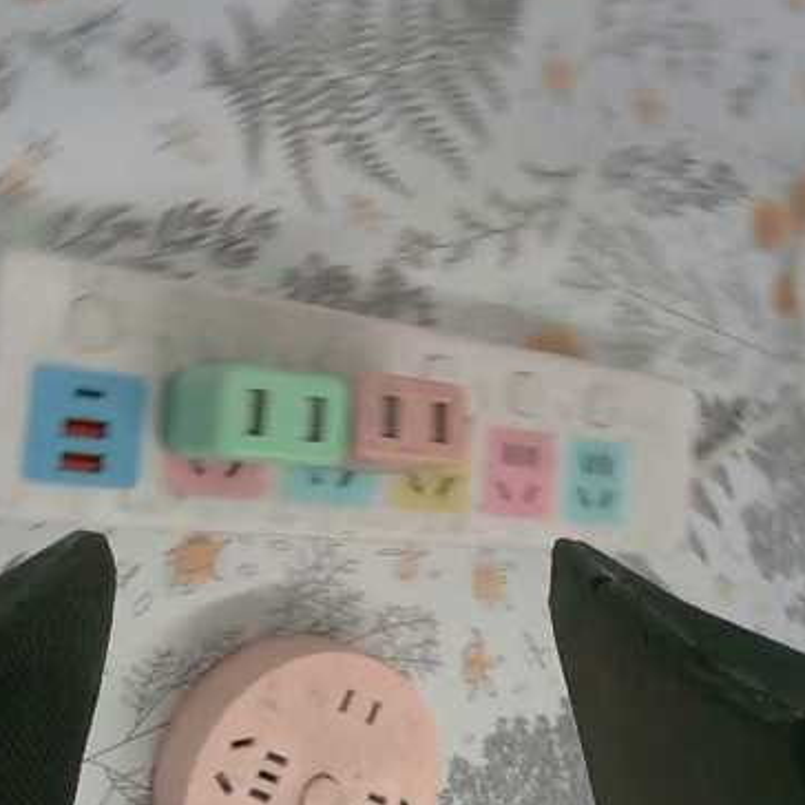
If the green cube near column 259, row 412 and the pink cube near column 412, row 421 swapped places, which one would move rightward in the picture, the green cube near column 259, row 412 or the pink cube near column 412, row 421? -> the green cube
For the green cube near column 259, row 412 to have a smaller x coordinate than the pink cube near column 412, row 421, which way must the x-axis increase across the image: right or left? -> right
